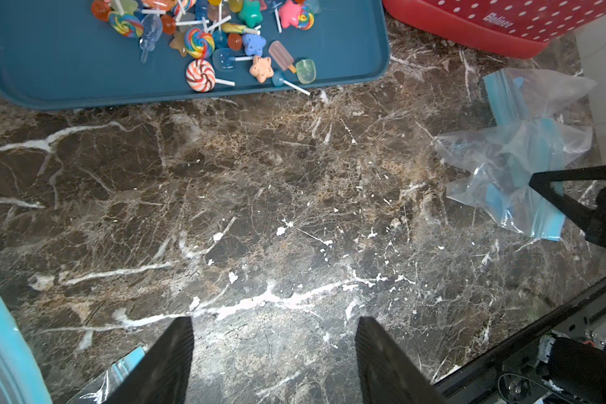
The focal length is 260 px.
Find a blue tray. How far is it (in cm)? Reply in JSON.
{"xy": [56, 59], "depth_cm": 21.3}
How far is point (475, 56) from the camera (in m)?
0.375
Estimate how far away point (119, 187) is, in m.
0.226
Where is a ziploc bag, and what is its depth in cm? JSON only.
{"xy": [529, 145], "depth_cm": 32.0}
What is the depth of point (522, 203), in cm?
33.3
